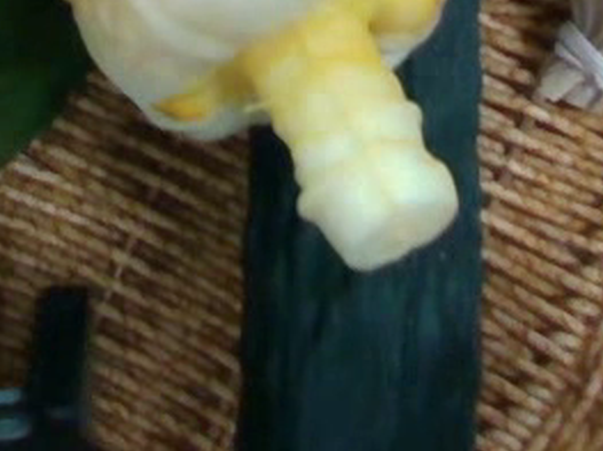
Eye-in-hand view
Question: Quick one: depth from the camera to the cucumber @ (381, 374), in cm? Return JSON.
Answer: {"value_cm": 19.4}

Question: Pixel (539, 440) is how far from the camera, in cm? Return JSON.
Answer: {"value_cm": 25.7}

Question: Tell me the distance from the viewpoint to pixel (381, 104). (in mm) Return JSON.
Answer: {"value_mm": 167}

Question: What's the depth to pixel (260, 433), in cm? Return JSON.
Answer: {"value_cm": 19.8}

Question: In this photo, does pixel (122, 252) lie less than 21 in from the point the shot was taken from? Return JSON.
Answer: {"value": true}

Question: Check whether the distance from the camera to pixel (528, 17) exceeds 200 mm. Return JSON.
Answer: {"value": true}

